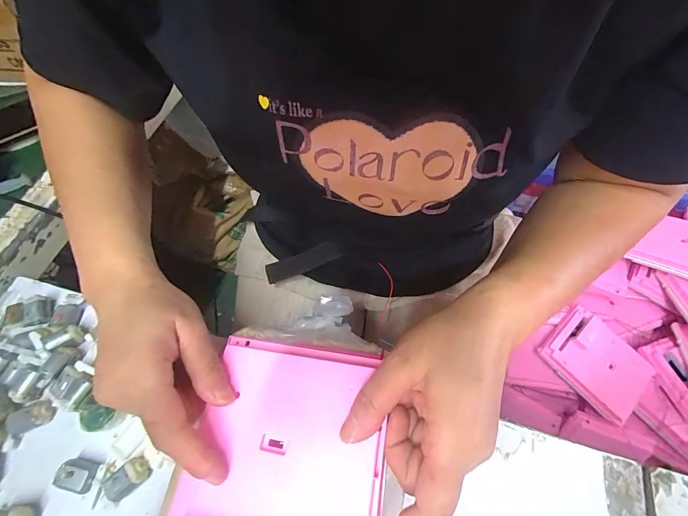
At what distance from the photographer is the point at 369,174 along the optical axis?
0.655ft

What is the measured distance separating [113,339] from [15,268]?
0.882 feet

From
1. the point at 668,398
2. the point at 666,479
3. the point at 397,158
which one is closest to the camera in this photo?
the point at 397,158

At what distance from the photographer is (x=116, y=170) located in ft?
0.916

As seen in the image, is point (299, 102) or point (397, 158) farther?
point (397, 158)

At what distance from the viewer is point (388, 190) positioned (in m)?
0.212

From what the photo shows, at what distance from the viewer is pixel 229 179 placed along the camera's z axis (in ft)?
2.803

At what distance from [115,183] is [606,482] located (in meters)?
0.452

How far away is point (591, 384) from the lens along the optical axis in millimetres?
558

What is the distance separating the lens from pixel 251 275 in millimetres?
420

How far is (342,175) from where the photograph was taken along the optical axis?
20.5cm

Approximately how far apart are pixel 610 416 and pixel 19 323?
2.653 ft

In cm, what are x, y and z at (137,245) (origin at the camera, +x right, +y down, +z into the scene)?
(-16.1, -1.0, 25.3)

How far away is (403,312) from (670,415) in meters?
0.540

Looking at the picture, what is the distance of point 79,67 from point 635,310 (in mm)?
917

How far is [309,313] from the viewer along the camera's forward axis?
0.385m

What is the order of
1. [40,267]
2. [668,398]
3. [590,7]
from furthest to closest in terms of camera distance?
[668,398], [40,267], [590,7]

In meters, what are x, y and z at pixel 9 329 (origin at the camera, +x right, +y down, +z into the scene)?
(-0.318, 0.068, 0.310)

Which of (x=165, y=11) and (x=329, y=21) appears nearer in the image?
(x=329, y=21)

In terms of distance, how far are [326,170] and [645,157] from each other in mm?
215

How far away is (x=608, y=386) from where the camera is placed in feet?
1.813

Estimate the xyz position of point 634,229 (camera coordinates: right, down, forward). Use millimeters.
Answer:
(231, -23, 260)

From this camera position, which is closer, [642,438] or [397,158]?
[397,158]
